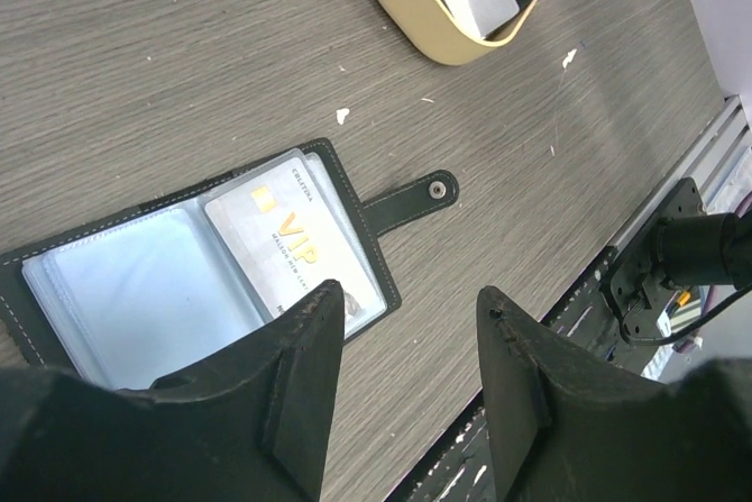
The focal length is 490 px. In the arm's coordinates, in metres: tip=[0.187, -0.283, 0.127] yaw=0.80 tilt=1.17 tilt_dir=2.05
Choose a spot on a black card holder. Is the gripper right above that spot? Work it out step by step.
Black card holder: at (421, 198)
Where the gripper would land: (274, 306)
Gap right in the image ≈ 0.074 m
Gap up in the image ≈ 0.063 m
Image right, in the arm's axes = (cos(yaw), sin(yaw)) = (cos(0.80), sin(0.80)) = (0.697, 0.717)
Image up, in the arm's axes = (-sin(yaw), cos(yaw)) = (-0.717, 0.697)
Move = gap right · image right + gap up · image up = 0.074 · (0.697, 0.717) + 0.063 · (-0.717, 0.697) = (0.006, 0.097) m
New position = tip + move = (0.187, -0.283) + (0.006, 0.097) = (0.193, -0.186) m
Length of the move = √(0.006² + 0.097²) = 0.097 m
Lined up (within 0.02 m)? 0.097 ≥ 0.02, so no
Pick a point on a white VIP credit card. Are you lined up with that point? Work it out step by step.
White VIP credit card: at (272, 220)
Where the gripper would land: (274, 306)
Gap right in the image ≈ -0.008 m
Gap up in the image ≈ 0.040 m
Image right, in the arm's axes = (cos(yaw), sin(yaw)) = (cos(0.80), sin(0.80)) = (0.697, 0.717)
Image up, in the arm's axes = (-sin(yaw), cos(yaw)) = (-0.717, 0.697)
Move = gap right · image right + gap up · image up = -0.008 · (0.697, 0.717) + 0.040 · (-0.717, 0.697) = (-0.034, 0.022) m
New position = tip + move = (0.187, -0.283) + (-0.034, 0.022) = (0.153, -0.261) m
Length of the move = √((-0.034)² + 0.022²) = 0.040 m
Lined up (within 0.02 m)? 0.040 ≥ 0.02, so no
